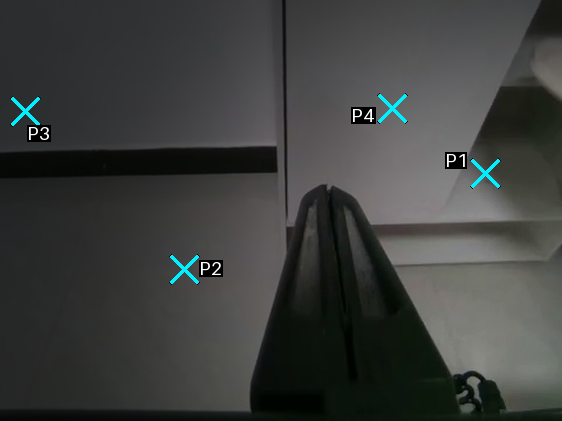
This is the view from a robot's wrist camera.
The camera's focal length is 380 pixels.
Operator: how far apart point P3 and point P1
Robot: approx. 93.1 centimeters
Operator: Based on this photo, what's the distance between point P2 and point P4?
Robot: approx. 50.2 centimeters
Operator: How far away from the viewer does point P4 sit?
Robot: approx. 47.7 centimeters
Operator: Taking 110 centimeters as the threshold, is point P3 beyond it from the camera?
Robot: no
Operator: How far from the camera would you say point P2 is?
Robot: approx. 75.8 centimeters
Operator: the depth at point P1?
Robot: approx. 71.4 centimeters
